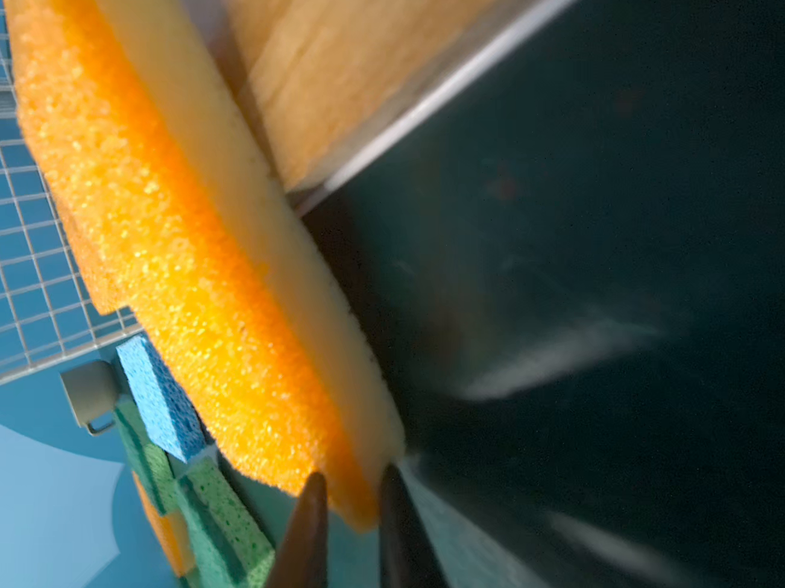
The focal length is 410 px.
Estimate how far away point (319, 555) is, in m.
0.071
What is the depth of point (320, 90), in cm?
6.5
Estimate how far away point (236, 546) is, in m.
0.194
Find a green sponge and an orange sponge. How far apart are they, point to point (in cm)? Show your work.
Green sponge: at (147, 457), depth ~ 36.6 cm
Orange sponge: at (155, 168), depth ~ 7.3 cm
Gap in the image plane ~ 22.5 cm
Depth gap = 36.6 - 7.3 = 29.3 cm
Straight-line distance = sqrt(gap in the image plane**2 + depth gap**2) = sqrt(22.5**2 + 29.3**2) = 36.9 cm
